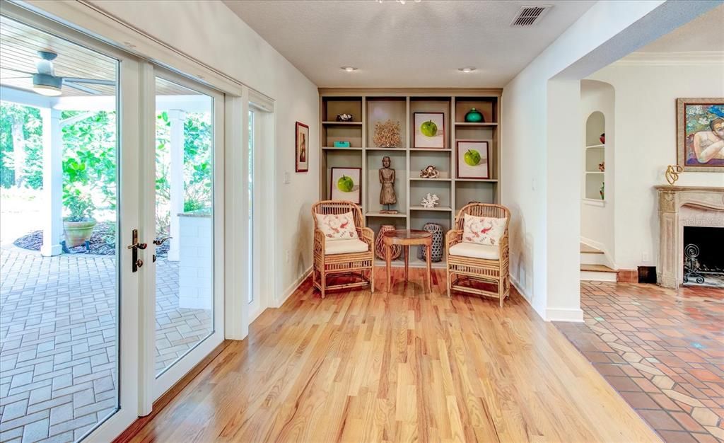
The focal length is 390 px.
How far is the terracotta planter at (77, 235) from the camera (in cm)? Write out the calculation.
Endpoints: (63, 223), (96, 223)
Physical size ~ 14.4 cm
Size in pixels = 96 - 63 = 33 px
Depth = focal length * physical size / size in pixels = 390 * 14.4 / 33 = 170.2 cm
